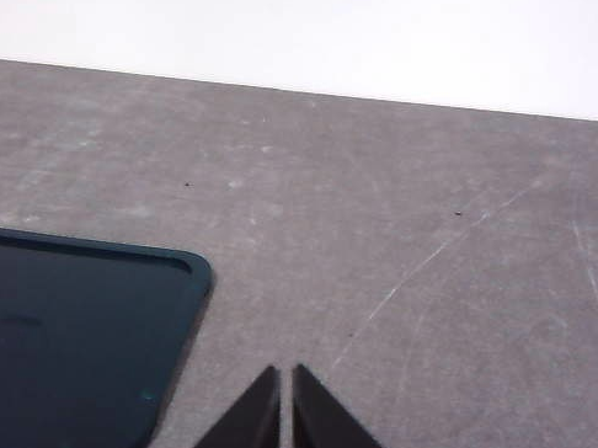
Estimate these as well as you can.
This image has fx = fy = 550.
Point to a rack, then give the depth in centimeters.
Rack not found.
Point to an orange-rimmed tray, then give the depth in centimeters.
Not in view.
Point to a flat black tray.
<16, 348>
